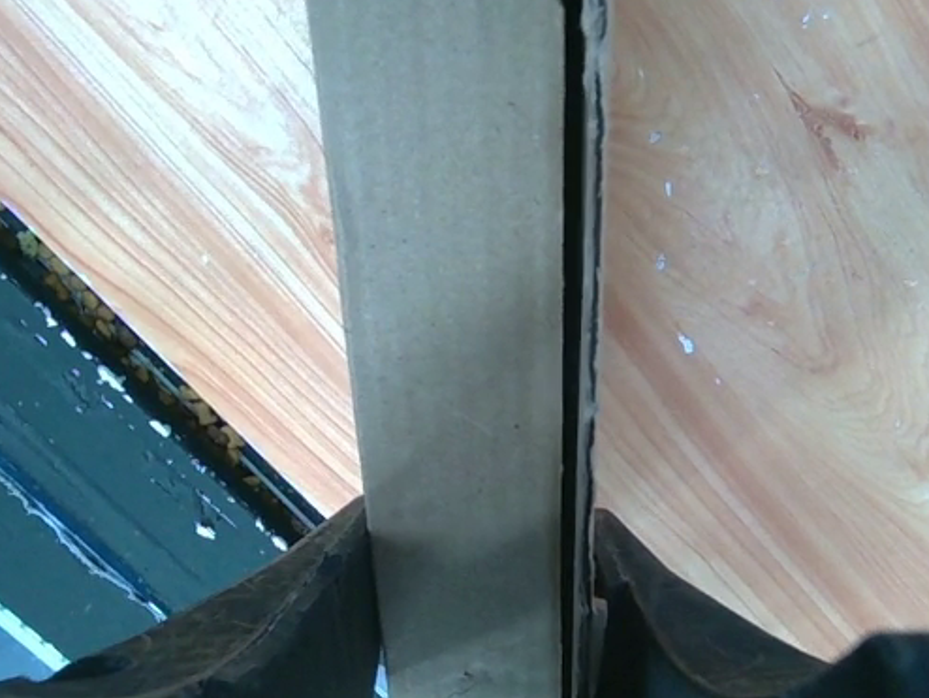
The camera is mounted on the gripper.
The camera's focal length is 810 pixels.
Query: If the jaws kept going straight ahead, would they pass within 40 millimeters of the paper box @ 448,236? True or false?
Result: false
